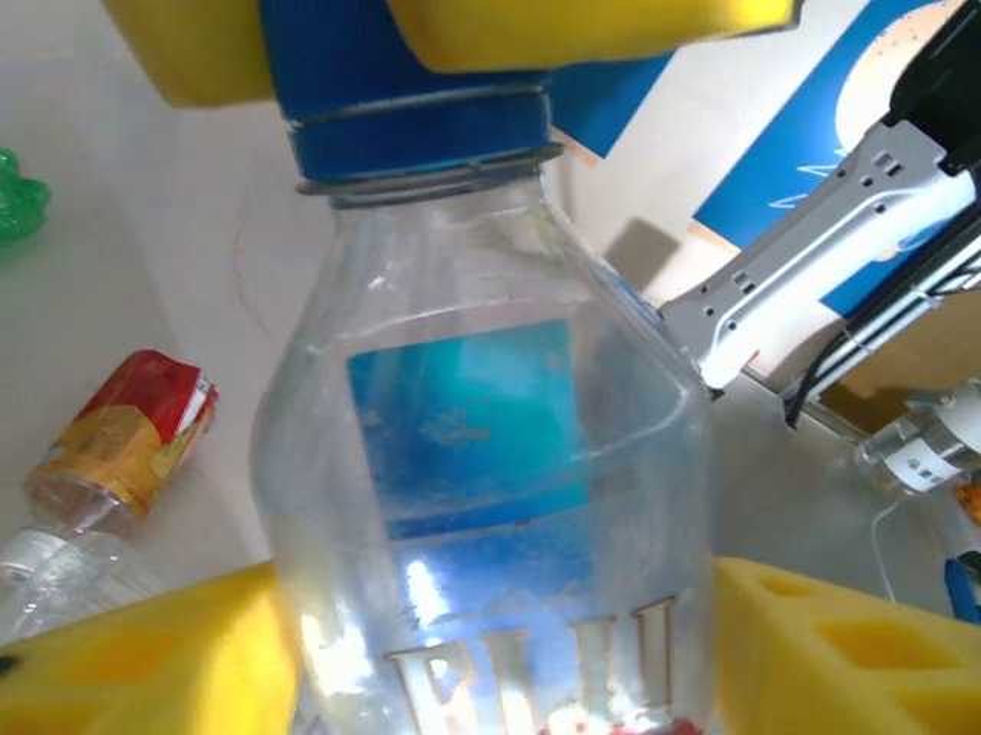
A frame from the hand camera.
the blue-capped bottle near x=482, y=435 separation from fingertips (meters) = 0.04
